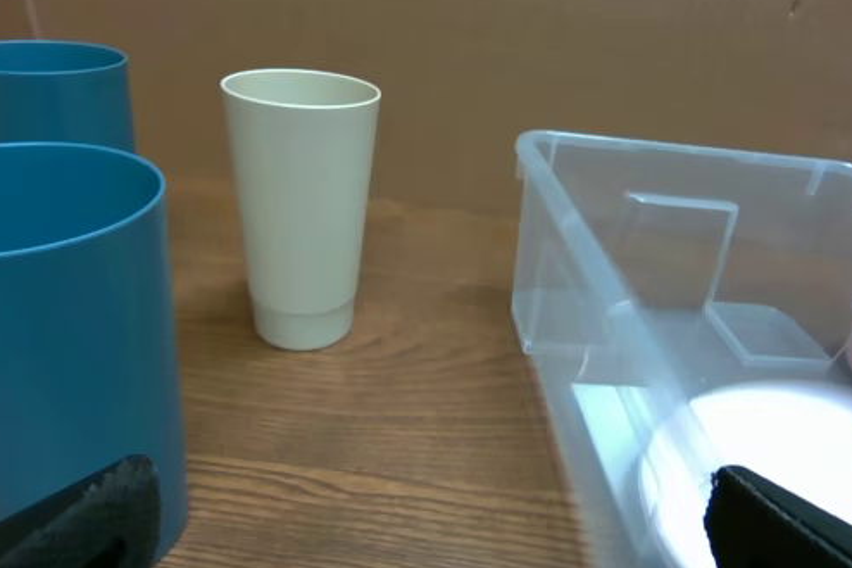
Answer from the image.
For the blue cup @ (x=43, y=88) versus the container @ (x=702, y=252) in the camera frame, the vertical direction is up.
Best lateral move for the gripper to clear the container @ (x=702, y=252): left.
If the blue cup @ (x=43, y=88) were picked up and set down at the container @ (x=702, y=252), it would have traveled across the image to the right.
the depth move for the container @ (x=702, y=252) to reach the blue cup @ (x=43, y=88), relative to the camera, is closer
